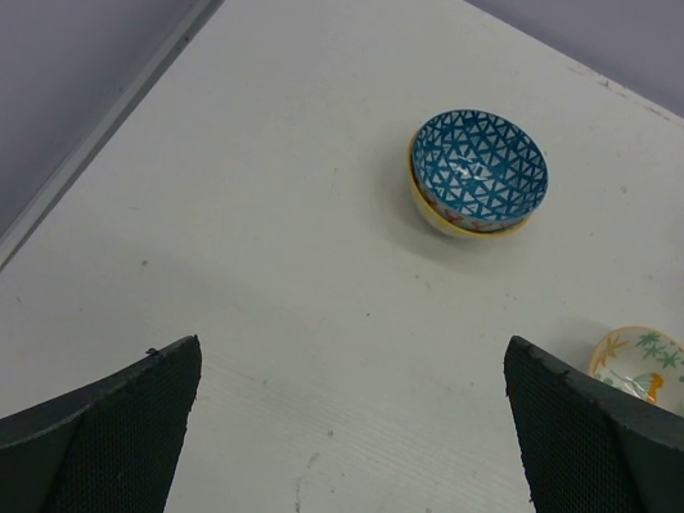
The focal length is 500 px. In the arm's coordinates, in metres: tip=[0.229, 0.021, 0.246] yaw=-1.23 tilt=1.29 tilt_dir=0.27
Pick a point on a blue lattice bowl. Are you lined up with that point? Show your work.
Blue lattice bowl: pixel (478, 169)
Where the gripper would land if it went straight down: (276, 460)
Gap right in the picture ≈ 0.161 m
Gap up in the picture ≈ 0.260 m
Picture right, in the arm's axes = (cos(yaw), sin(yaw)) = (cos(-1.23), sin(-1.23)) = (0.334, -0.942)
Picture up, in the arm's axes = (-sin(yaw), cos(yaw)) = (0.942, 0.334)
Move = gap right × picture right + gap up × picture up = 0.161 × (0.334, -0.942) + 0.260 × (0.942, 0.334) = (0.299, -0.065) m
New position = tip + move = (0.229, 0.021) + (0.299, -0.065) = (0.528, -0.044) m
Distance to move = √(0.299² + (-0.065)²) = 0.306 m
Lined up (within 0.02 m)? 0.306 ≥ 0.02, so no
